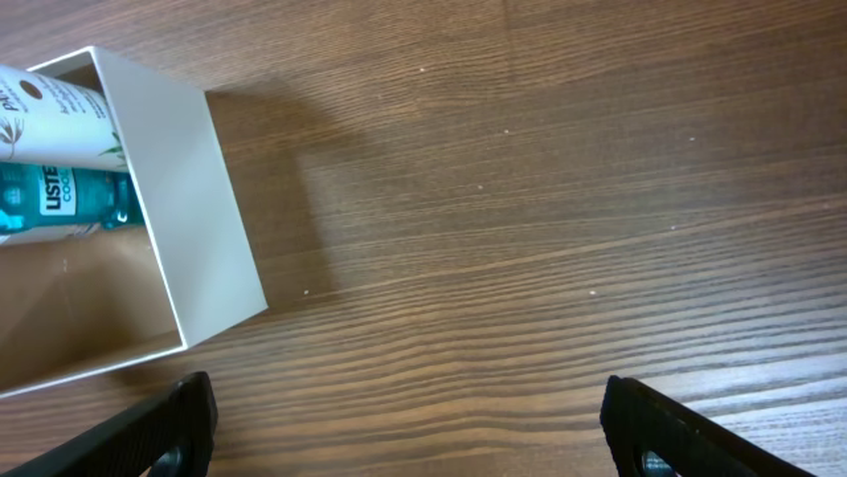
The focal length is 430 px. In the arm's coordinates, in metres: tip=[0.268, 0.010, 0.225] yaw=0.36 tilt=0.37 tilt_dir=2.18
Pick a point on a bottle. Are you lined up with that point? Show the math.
Bottle: at (57, 127)
Spot straight below the gripper: (451, 262)
Error right in the picture ≈ -0.209 m
Error up in the picture ≈ 0.084 m
Picture right, in the arm's axes = (cos(yaw), sin(yaw)) = (cos(0.36), sin(0.36)) = (0.936, 0.352)
Picture up, in the arm's axes = (-sin(yaw), cos(yaw)) = (-0.352, 0.936)
Move = error right · picture right + error up · picture up = -0.209 · (0.936, 0.352) + 0.084 · (-0.352, 0.936) = (-0.225, 0.005) m
New position = tip + move = (0.268, 0.010) + (-0.225, 0.005) = (0.043, 0.015) m
Distance to move = √((-0.225)² + 0.005²) = 0.225 m
Lined up (within 0.02 m)? 0.225 ≥ 0.02, so no
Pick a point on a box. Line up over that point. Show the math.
Box: at (115, 297)
Spot straight below the gripper: (451, 262)
Error right in the picture ≈ -0.288 m
Error up in the picture ≈ -0.037 m
Picture right, in the arm's axes = (cos(yaw), sin(yaw)) = (cos(0.36), sin(0.36)) = (0.936, 0.352)
Picture up, in the arm's axes = (-sin(yaw), cos(yaw)) = (-0.352, 0.936)
Move = error right · picture right + error up · picture up = -0.288 · (0.936, 0.352) + (-0.037) · (-0.352, 0.936) = (-0.257, -0.136) m
New position = tip + move = (0.268, 0.010) + (-0.257, -0.136) = (0.011, -0.126) m
Distance to move = √((-0.257)² + (-0.136)²) = 0.291 m
Lined up before the move (within 0.02 m)? 0.291 ≥ 0.02, so no
